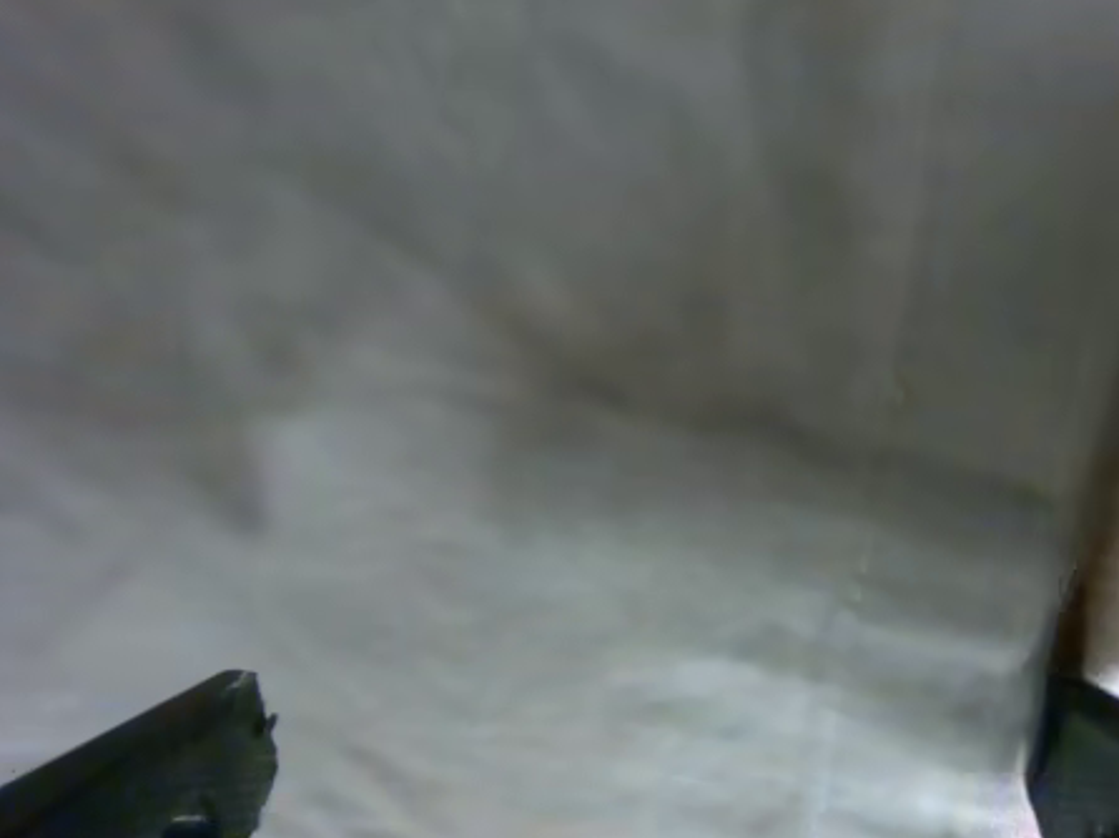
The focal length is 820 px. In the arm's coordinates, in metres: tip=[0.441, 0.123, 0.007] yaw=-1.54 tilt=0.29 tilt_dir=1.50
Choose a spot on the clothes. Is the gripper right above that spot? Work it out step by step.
Clothes: at (558, 400)
Spot straight below the gripper: (686, 625)
Gap right in the picture ~ -0.017 m
Gap up in the picture ~ 0.032 m
Picture right, in the arm's axes = (cos(yaw), sin(yaw)) = (cos(-1.54), sin(-1.54)) = (0.031, -1.000)
Picture up, in the arm's axes = (-sin(yaw), cos(yaw)) = (1.000, 0.031)
Move = gap right * picture right + gap up * picture up = -0.017 * (0.031, -1.000) + 0.032 * (1.000, 0.031) = (0.031, 0.018) m
Target = tip + move = (0.441, 0.123) + (0.031, 0.018) = (0.472, 0.141) m
Distance to move = sqrt(0.031**2 + 0.018**2) = 0.036 m
Lined up (within 0.02 m)? 0.036 >= 0.02, so no
